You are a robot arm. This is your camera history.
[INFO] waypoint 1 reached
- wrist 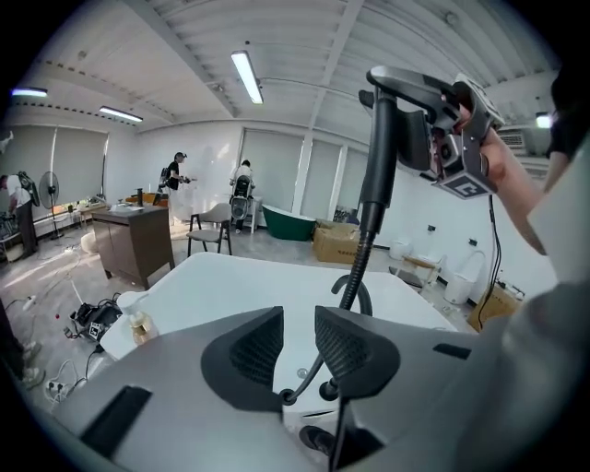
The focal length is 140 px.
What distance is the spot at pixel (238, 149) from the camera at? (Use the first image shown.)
roughly 10.0ft
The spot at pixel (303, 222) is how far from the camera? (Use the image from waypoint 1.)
roughly 10.2ft
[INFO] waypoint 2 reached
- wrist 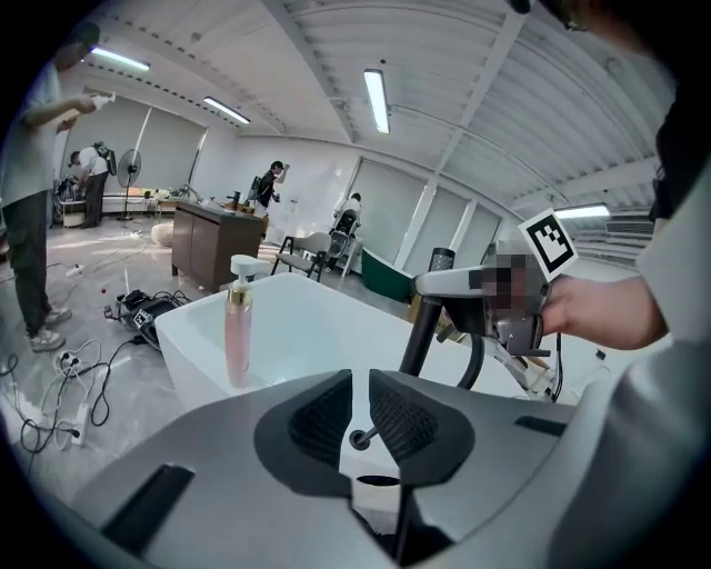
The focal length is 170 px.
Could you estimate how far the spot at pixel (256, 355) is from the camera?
roughly 2.3ft
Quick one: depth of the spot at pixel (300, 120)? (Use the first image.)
roughly 9.1ft
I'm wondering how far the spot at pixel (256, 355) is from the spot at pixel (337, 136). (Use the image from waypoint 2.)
roughly 14.3ft
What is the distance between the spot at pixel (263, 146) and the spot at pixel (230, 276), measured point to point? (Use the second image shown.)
roughly 15.2ft
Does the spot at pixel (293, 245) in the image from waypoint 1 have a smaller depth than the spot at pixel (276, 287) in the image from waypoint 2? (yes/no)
no
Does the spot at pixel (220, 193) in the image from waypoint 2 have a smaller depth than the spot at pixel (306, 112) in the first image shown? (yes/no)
no
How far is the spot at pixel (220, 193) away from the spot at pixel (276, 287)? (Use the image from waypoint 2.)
roughly 18.2ft
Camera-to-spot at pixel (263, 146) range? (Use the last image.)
roughly 11.3ft
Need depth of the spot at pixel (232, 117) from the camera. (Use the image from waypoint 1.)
roughly 8.5ft
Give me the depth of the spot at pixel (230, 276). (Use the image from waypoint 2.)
roughly 4.0ft
